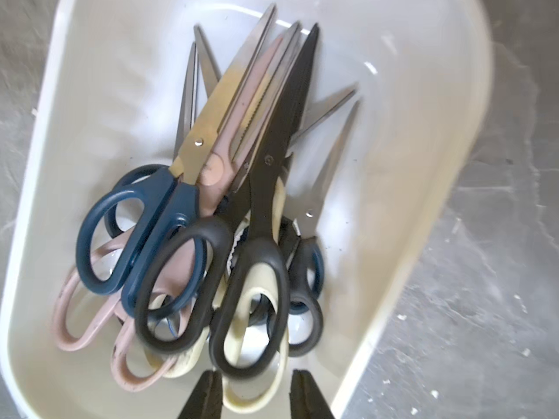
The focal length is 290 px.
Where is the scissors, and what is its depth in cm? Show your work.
Position in the image: (260, 266)
Endpoints: (207, 325), (312, 27)
Size in pixels = √((312 − 207)² + (325 − 27)²) = 316 px
Real size ≈ 15.6 cm
Distance from the camera = focal length × real size ÷ size in pixels = 290 × 15.6 ÷ 316 = 14.3 cm
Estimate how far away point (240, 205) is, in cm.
14.8
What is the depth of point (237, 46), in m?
0.171
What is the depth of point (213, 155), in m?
0.155
